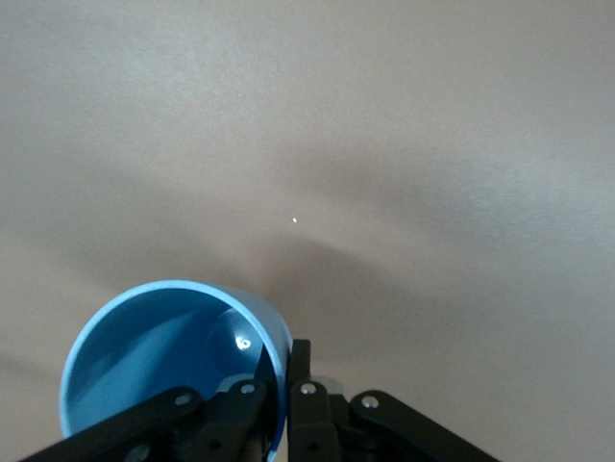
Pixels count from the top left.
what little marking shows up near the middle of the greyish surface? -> a tiny yellowish speck
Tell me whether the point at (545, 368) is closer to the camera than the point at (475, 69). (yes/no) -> No
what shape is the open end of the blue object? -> it's round.
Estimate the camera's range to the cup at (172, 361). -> Roughly 0.195 m
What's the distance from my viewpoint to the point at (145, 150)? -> Roughly 0.245 m
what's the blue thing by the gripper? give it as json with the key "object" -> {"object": "cup"}
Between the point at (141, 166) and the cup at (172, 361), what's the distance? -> Roughly 0.131 m
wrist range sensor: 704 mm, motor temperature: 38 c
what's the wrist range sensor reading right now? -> the wrist range sensor reads 704 mm.
